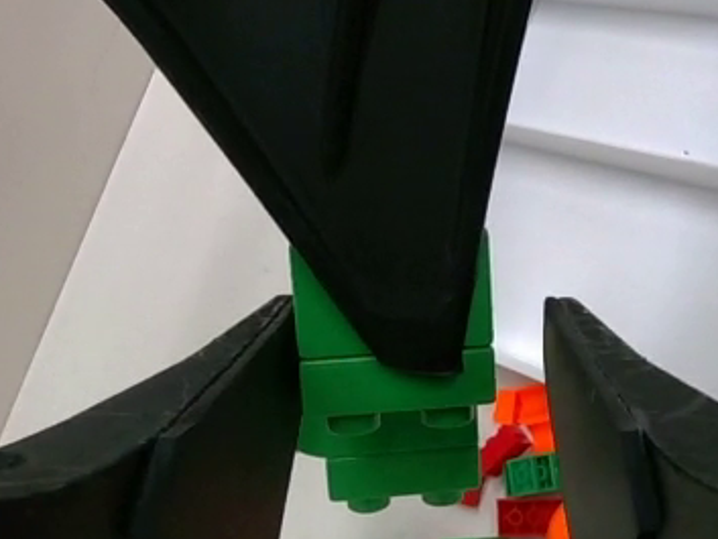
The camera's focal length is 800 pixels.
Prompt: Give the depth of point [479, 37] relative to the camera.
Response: about 110 mm

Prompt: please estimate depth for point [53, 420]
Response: about 585 mm

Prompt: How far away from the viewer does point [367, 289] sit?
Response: about 120 mm

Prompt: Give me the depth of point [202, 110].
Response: about 112 mm

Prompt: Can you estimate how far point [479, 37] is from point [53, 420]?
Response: about 544 mm

